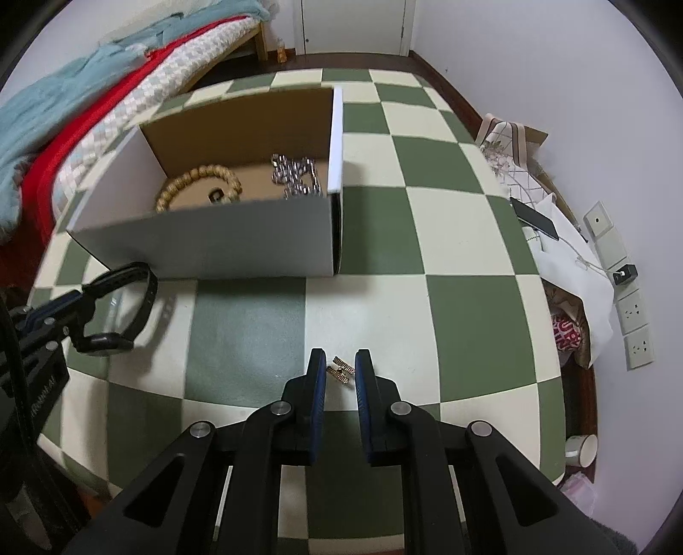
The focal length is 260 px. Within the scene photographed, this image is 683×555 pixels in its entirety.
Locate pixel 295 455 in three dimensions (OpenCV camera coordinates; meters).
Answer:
(-0.012, 0.045, 0.061)

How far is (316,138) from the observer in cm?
19.0

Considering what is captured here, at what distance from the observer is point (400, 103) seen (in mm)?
266

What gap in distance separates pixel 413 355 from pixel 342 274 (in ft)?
0.217

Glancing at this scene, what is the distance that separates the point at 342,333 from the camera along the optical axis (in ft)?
0.492

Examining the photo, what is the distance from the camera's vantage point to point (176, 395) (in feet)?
0.432

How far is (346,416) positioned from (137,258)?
0.525ft

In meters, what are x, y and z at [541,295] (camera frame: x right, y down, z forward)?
(0.156, 0.004, 0.160)

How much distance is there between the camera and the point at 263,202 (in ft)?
0.330

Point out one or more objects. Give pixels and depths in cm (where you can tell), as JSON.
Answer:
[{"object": "mug", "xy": [581, 448]}, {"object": "phone", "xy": [534, 218], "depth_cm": 49.8}]

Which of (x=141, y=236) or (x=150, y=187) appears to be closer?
(x=141, y=236)

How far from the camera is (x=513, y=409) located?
12.8 cm

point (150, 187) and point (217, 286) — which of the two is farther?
point (150, 187)

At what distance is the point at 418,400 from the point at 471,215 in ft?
0.485

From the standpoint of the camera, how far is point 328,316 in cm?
15.4

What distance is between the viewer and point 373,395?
0.265 ft

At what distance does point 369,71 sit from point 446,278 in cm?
38.7

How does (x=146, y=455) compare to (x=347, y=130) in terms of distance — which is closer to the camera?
(x=146, y=455)
